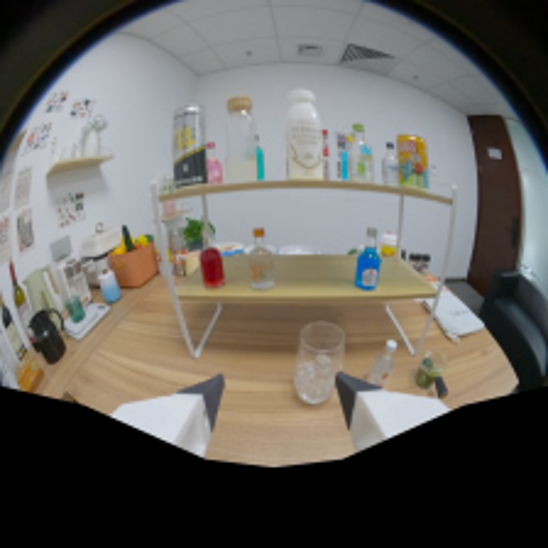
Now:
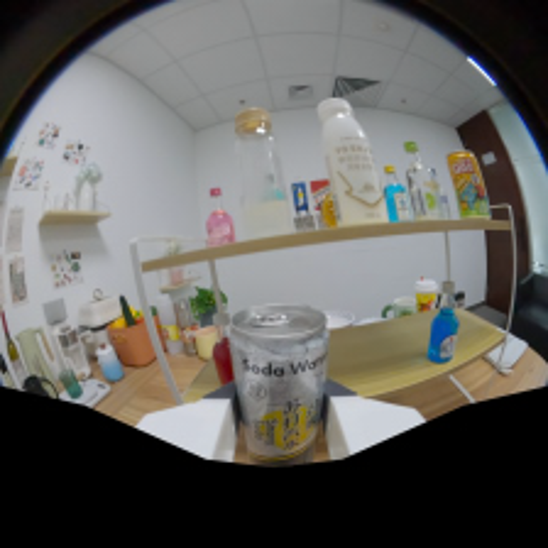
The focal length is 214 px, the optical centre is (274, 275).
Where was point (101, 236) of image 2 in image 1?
[103, 175]
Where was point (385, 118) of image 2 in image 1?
[393, 87]
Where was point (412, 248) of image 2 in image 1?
[399, 208]
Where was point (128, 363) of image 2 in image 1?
[125, 285]
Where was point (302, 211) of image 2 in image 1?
hidden
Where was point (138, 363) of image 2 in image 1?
[134, 284]
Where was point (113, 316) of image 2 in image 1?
[113, 245]
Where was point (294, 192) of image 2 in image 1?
hidden
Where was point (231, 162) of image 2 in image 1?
hidden
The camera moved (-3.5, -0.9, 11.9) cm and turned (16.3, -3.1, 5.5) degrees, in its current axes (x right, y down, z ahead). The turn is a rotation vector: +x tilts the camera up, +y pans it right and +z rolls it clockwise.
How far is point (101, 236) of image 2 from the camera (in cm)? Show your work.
Same point in image 1: (103, 175)
Lens distortion: too large to triangulate
Depth by eye: about 79.1 cm
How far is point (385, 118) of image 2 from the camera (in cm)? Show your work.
Same point in image 1: (393, 87)
Lens distortion: too large to triangulate
Depth by eye: about 166.5 cm
